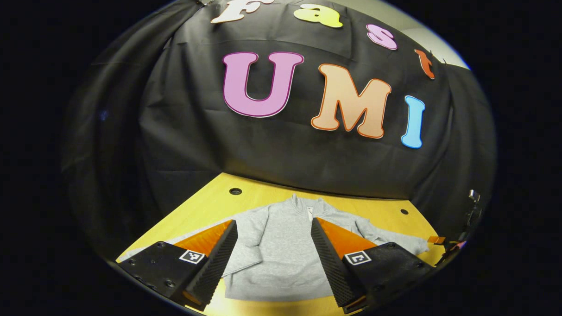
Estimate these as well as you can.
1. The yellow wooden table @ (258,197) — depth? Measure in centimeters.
It's 56.5 centimeters away.
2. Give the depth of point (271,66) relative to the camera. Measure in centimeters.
Its depth is about 47.4 centimeters.
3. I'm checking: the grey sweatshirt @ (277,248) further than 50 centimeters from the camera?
No.
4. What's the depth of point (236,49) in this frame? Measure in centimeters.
I'd say 45.9 centimeters.
